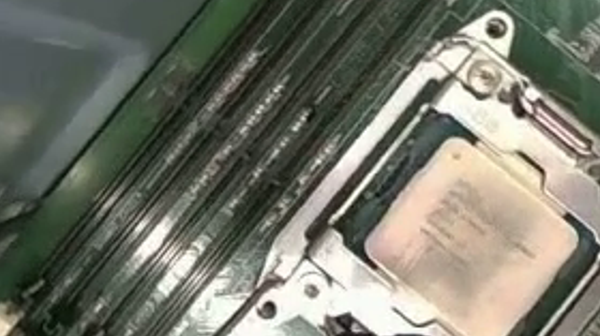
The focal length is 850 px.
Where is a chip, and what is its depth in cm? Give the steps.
Position in the image: (470, 238)
Opposite edges: (408, 187), (538, 298)
Apparent size = √((538 - 408)² + (298 - 187)²) = 171 px
Actual size ≈ 4.3 cm
Distance = focal length × actual size / apparent size = 850 × 4.3 / 171 = 21.4 cm
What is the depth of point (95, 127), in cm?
22.2
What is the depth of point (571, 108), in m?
0.22
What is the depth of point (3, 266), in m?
0.22
